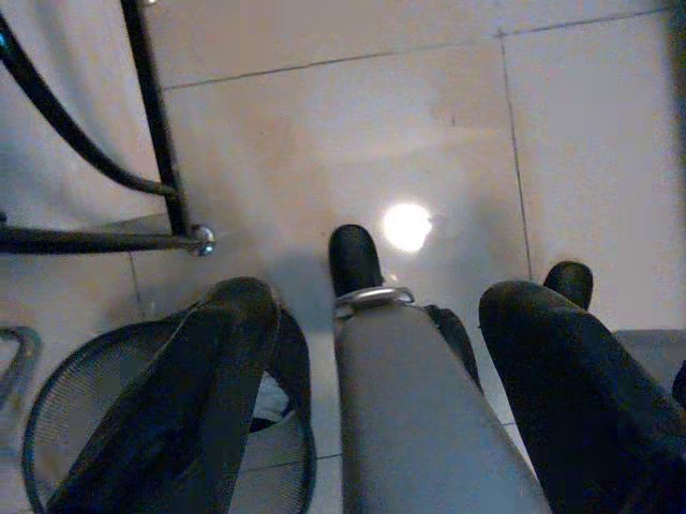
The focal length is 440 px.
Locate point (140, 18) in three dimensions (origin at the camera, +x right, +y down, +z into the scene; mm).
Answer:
(-227, -263, 479)

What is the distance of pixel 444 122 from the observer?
599mm

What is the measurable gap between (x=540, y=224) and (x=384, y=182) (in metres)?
0.23

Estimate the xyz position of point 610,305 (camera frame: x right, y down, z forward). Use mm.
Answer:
(384, 72, 632)

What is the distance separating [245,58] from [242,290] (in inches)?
22.66

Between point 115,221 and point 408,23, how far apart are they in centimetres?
45.1

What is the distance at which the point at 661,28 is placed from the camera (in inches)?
22.91

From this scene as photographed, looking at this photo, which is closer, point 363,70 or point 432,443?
point 432,443

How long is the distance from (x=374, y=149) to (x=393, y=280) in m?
0.19

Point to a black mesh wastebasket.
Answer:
(64,429)

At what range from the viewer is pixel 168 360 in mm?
68

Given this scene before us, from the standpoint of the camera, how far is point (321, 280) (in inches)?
24.81

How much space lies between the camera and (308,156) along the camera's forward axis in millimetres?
605

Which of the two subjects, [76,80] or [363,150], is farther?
[363,150]

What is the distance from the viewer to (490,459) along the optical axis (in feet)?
0.47

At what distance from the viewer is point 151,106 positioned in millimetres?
480

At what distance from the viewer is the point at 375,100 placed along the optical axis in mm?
594

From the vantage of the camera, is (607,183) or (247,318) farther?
(607,183)
